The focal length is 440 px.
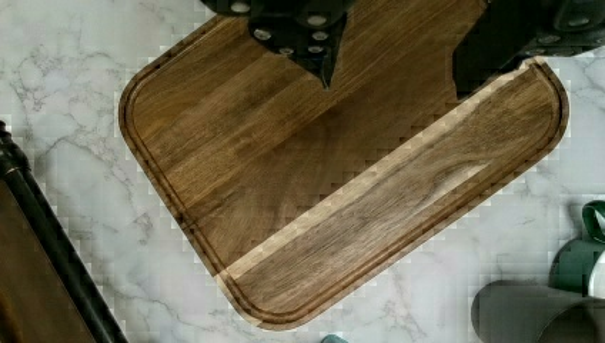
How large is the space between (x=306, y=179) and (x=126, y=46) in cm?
24.8

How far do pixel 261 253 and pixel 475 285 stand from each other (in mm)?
215

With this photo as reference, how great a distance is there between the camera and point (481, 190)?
43.7 cm

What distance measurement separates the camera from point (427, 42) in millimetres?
451

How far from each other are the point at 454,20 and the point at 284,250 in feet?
0.954

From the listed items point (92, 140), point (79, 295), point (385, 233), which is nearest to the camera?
point (79, 295)

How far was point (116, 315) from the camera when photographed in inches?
18.24

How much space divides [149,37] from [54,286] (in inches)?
10.72

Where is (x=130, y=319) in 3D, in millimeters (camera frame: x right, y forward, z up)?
(-187, 462, -159)

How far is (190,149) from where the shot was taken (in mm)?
459

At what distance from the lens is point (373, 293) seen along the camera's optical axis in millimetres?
445

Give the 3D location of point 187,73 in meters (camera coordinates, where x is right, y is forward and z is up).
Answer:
(-0.129, 0.466, 0.098)

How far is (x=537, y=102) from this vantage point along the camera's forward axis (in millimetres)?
441

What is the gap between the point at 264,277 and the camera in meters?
0.440

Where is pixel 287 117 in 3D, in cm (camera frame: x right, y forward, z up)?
(-2.2, 45.3, 5.0)

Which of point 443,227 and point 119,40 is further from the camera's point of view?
point 119,40

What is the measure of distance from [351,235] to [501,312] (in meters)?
0.150

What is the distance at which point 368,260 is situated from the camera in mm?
436

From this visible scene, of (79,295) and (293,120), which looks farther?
(293,120)

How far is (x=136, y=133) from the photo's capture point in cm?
47.0

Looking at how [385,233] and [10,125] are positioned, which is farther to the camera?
[10,125]

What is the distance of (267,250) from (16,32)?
37.7 cm

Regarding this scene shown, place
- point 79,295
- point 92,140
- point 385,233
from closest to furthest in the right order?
point 79,295, point 385,233, point 92,140
